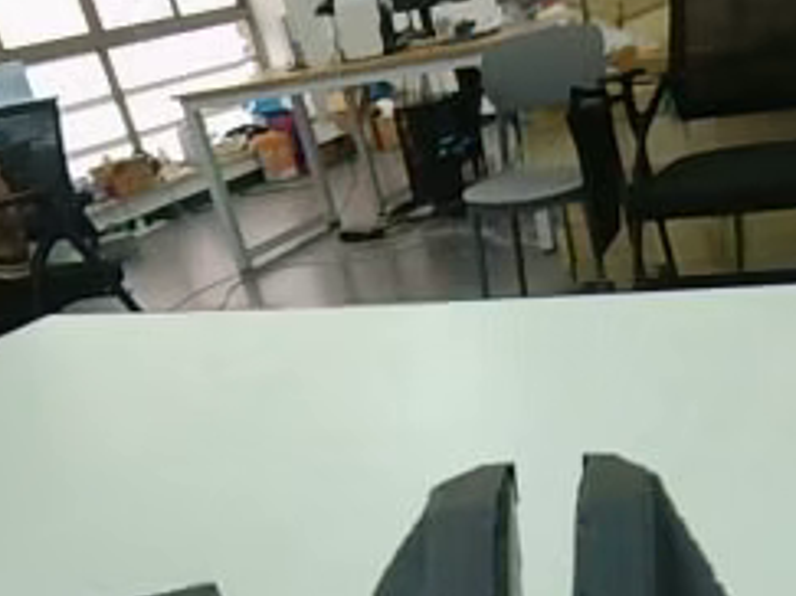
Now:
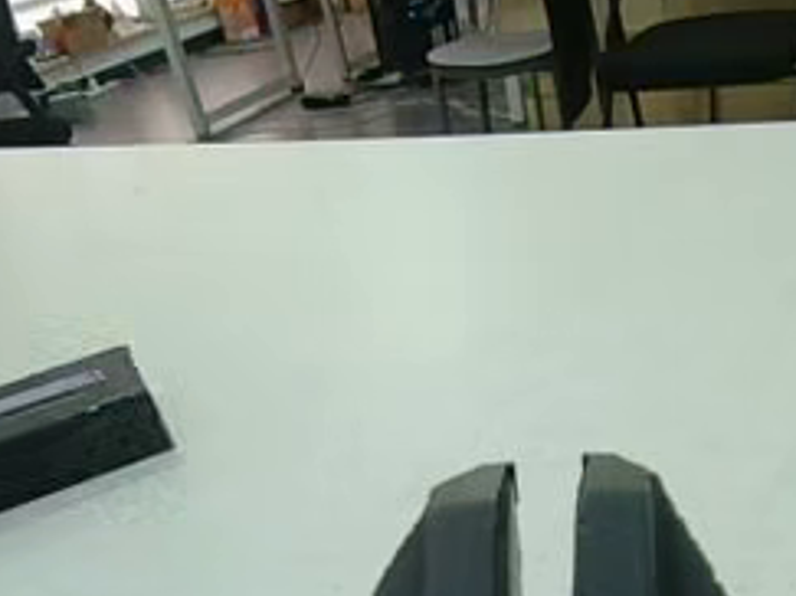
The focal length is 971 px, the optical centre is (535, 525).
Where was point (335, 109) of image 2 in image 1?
[371, 242]
